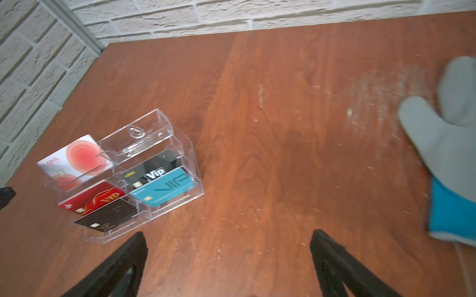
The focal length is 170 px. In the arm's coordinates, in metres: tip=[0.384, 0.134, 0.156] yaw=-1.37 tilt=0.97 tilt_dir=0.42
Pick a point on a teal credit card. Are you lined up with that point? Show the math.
Teal credit card: pixel (174, 183)
Where the gripper would land if it went straight down: (260, 236)
Offset right in the picture ≈ -0.120 m
Offset up in the picture ≈ 0.070 m
Picture right, in the arm's axes = (cos(yaw), sin(yaw)) = (cos(-1.37), sin(-1.37)) = (0.199, -0.980)
Picture up, in the arm's axes = (-sin(yaw), cos(yaw)) = (0.980, 0.199)
Move = offset right * picture right + offset up * picture up = -0.120 * (0.199, -0.980) + 0.070 * (0.980, 0.199) = (0.045, 0.132) m
New position = tip + move = (0.384, 0.134) + (0.045, 0.132) = (0.429, 0.266) m
Distance to move = sqrt(0.045^2 + 0.132^2) = 0.139 m
Lined up (within 0.02 m)? 0.139 >= 0.02, so no
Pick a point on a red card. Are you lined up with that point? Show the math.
Red card: pixel (101, 193)
Where the gripper would land if it went straight down: (260, 236)
Offset right in the picture ≈ -0.225 m
Offset up in the picture ≈ 0.056 m
Picture right, in the arm's axes = (cos(yaw), sin(yaw)) = (cos(-1.37), sin(-1.37)) = (0.199, -0.980)
Picture up, in the arm's axes = (-sin(yaw), cos(yaw)) = (0.980, 0.199)
Move = offset right * picture right + offset up * picture up = -0.225 * (0.199, -0.980) + 0.056 * (0.980, 0.199) = (0.010, 0.232) m
New position = tip + move = (0.384, 0.134) + (0.010, 0.232) = (0.394, 0.366) m
Distance to move = sqrt(0.010^2 + 0.232^2) = 0.232 m
Lined up (within 0.02 m)? 0.232 >= 0.02, so no
